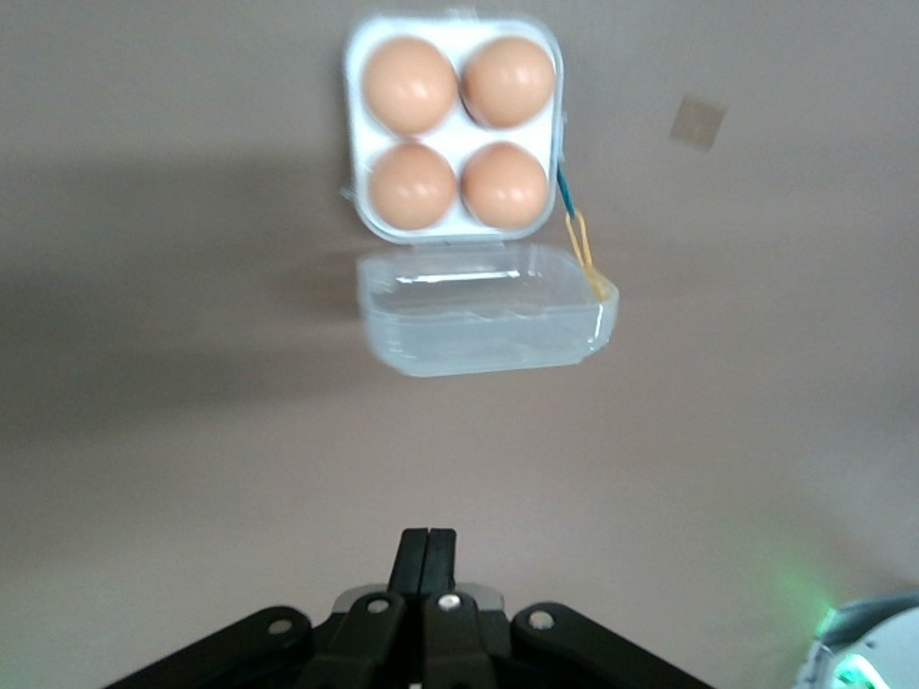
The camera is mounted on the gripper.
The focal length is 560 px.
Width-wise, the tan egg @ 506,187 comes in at 4cm.
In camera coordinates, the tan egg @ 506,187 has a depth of 26cm.
